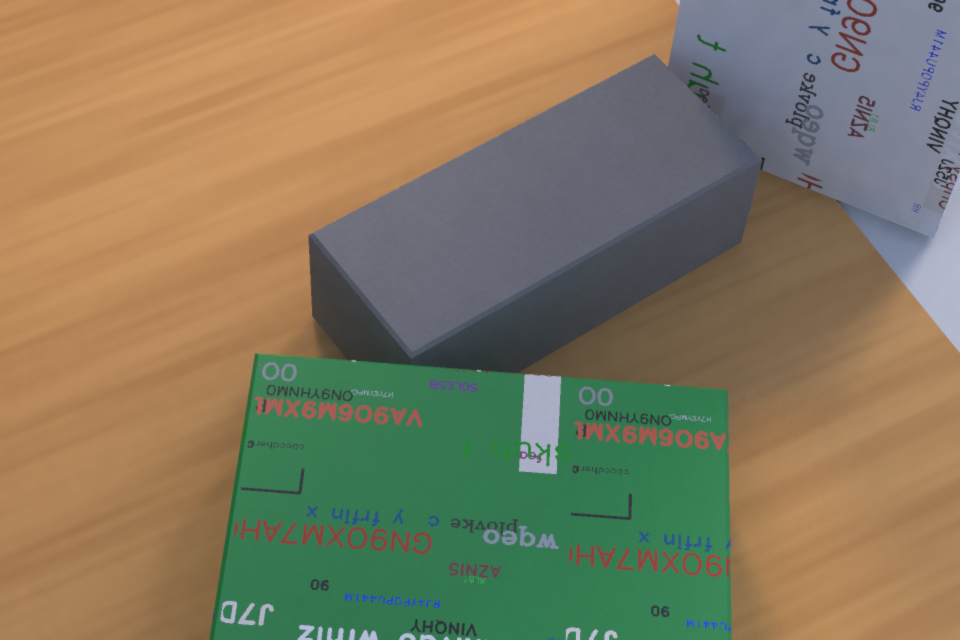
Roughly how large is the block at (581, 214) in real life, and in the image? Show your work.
Real span ≈ 8.6 cm
Endpoints: (335, 344), (735, 134)
Span in pixels = √((735 - 335)² + (344 - 134)²) = 452 px
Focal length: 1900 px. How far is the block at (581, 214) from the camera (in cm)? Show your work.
Distance from the camera = focal length · real span / span in pixels = 1900 · 8.6 / 452 = 36.2 cm
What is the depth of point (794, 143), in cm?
38.3
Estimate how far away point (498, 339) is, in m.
0.347
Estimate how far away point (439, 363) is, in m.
0.339
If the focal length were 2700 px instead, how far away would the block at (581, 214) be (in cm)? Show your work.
Distance from the camera = focal length · real span / span in pixels = 2700 · 8.6 / 452 = 51.4 cm
